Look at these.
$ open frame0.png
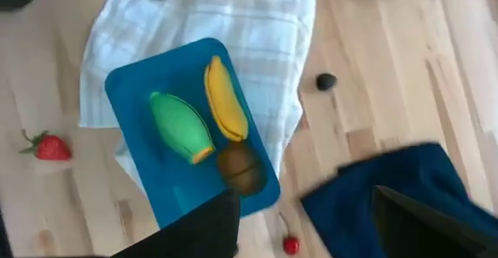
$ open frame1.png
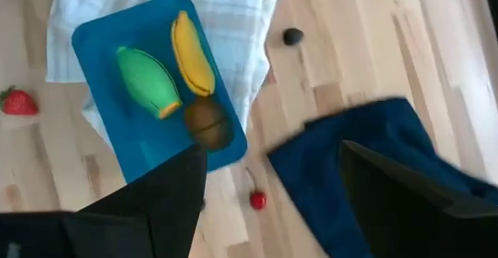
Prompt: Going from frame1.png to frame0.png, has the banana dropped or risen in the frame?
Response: dropped

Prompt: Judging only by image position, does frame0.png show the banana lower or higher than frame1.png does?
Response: lower

